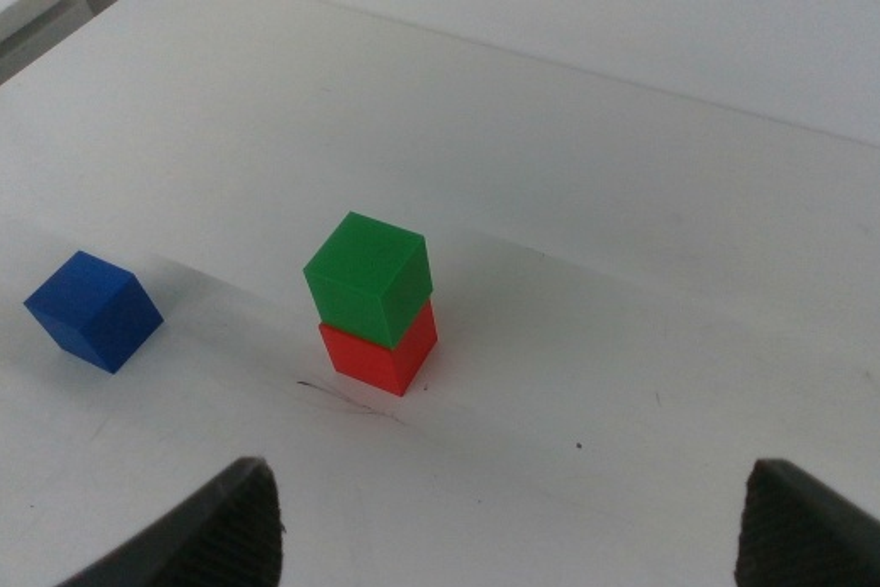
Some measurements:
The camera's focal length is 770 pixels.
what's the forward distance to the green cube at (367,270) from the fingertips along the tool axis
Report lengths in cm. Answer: Approximately 29.2cm.
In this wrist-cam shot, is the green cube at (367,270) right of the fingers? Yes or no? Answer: No.
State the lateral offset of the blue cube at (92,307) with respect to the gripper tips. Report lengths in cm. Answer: Left: 24.3cm.
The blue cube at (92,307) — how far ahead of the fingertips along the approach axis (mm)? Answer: Approximately 346mm.
